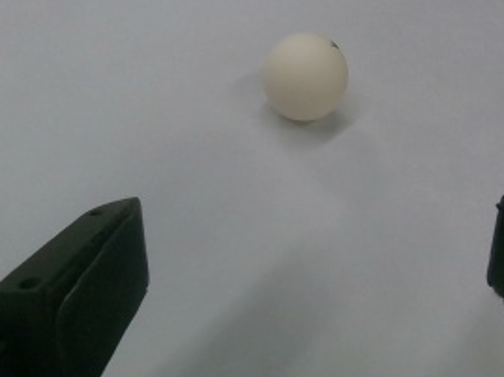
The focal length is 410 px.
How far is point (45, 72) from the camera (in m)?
0.207
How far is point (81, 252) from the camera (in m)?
0.061
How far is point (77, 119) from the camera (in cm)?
18.9
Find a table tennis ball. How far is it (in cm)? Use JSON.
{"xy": [306, 72], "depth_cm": 17.1}
